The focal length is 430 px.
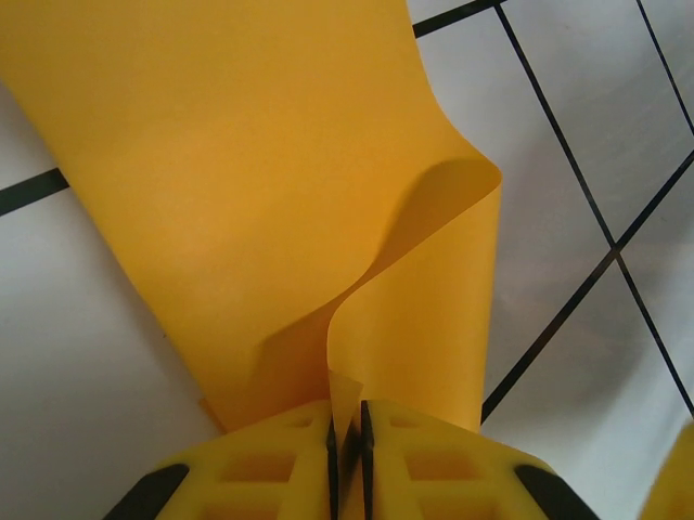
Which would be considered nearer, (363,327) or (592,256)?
(363,327)

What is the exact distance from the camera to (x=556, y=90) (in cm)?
15.4

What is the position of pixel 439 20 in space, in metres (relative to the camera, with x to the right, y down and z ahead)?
(0.029, -0.074, 0.129)

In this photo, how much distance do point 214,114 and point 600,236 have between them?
0.458ft

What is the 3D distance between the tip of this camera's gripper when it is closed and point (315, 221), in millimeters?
44

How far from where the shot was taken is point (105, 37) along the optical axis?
8.0cm

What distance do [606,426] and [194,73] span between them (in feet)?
0.533

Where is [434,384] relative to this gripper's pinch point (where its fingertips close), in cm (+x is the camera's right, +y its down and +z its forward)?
(2.0, -0.5, 0.9)

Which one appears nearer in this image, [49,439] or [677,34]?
[49,439]

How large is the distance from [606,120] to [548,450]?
12.7 cm

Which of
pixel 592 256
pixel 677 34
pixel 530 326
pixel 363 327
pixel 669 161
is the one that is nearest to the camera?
pixel 363 327

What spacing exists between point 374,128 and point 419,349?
5.6 centimetres

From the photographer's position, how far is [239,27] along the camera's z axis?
0.094 metres

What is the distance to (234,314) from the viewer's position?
85 millimetres

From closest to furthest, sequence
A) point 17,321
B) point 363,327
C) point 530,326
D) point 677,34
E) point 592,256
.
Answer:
1. point 17,321
2. point 363,327
3. point 530,326
4. point 592,256
5. point 677,34

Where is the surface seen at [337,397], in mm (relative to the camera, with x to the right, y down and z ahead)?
(-1, 26, 82)

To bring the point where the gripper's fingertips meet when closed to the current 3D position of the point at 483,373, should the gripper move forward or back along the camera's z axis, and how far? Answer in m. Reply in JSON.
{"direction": "forward", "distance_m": 0.021}

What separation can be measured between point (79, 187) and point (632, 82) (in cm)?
21.1

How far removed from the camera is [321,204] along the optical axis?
98mm

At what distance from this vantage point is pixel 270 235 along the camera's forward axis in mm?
90

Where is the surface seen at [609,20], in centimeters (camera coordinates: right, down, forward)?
(11.2, -10.3, 17.9)

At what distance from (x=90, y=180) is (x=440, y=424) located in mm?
77

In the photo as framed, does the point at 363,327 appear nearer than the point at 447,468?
No

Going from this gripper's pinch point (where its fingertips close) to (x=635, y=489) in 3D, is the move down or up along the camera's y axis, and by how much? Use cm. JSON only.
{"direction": "down", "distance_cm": 4.4}

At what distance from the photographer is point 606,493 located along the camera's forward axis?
0.457 feet

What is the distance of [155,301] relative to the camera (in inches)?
3.13

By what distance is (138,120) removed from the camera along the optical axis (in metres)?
0.081
